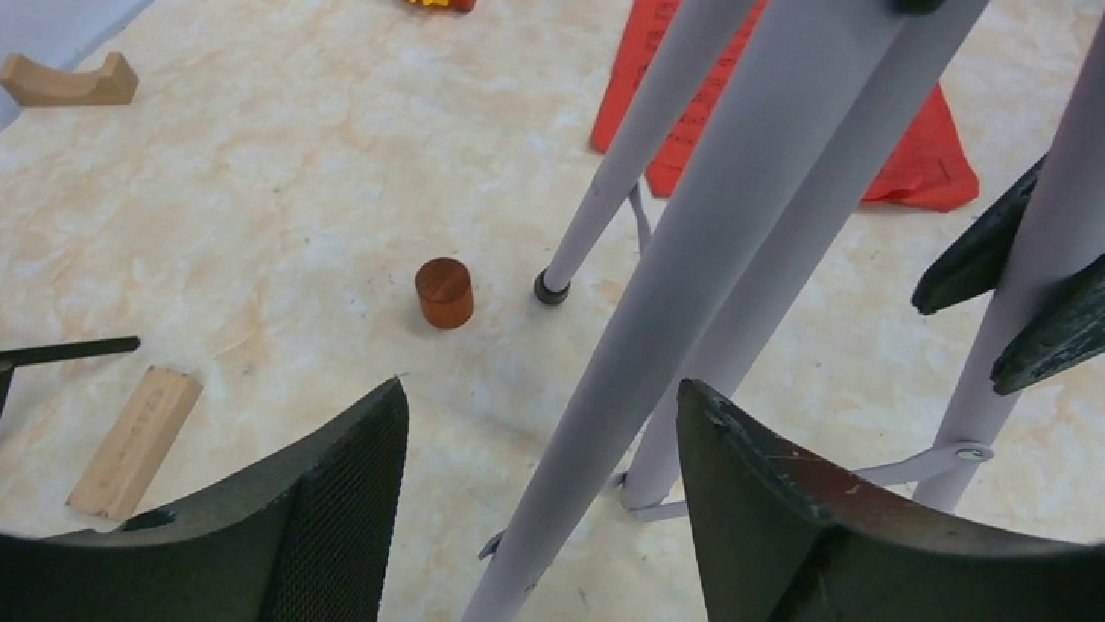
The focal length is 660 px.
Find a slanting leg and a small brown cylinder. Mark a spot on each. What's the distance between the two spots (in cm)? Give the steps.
Slanting leg: pixel (829, 26), depth ≈ 8.9 cm
Small brown cylinder: pixel (444, 289), depth ≈ 34.4 cm
Difference in the image plane ≈ 9.5 cm
Depth difference = 34.4 - 8.9 = 25.5 cm
Total distance = sqrt(difference in the image plane^2 + depth difference^2) = sqrt(9.5^2 + 25.5^2) = 27.2 cm
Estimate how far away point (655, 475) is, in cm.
29.6
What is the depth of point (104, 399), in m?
0.343
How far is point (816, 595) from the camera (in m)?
0.075
